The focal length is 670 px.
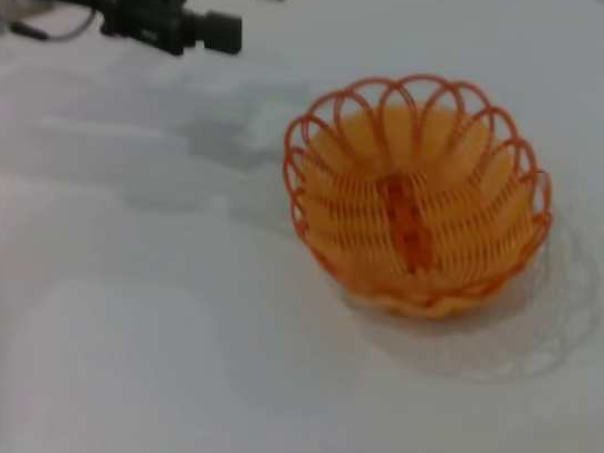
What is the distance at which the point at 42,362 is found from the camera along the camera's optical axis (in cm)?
34.1

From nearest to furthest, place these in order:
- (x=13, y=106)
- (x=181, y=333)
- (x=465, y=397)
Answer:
(x=465, y=397)
(x=181, y=333)
(x=13, y=106)

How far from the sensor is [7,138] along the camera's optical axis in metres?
0.507

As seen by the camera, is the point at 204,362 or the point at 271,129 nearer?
the point at 204,362

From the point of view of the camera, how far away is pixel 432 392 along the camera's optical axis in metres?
0.300

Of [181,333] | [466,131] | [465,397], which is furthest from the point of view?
[466,131]

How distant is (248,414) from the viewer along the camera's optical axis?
11.95 inches

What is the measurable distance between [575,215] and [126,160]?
28.8 centimetres

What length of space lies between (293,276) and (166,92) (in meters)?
0.235

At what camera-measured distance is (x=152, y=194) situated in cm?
43.4

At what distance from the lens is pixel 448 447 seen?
281 millimetres

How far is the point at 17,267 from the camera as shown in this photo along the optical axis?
397mm

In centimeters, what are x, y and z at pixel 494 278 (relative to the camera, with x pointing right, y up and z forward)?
(8.5, -2.3, 30.2)

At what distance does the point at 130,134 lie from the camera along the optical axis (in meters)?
0.490

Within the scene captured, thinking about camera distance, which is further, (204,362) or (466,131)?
(466,131)

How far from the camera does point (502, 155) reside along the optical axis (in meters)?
0.366

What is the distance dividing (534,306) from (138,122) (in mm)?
312

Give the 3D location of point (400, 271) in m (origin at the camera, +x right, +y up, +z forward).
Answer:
(0.051, -0.023, 0.351)

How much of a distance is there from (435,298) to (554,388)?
63mm

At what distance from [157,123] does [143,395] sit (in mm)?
239

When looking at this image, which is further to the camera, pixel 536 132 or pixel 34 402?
pixel 536 132

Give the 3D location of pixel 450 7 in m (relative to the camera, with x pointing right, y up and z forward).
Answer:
(0.124, 0.184, 0.573)

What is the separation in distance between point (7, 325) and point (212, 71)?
268 mm
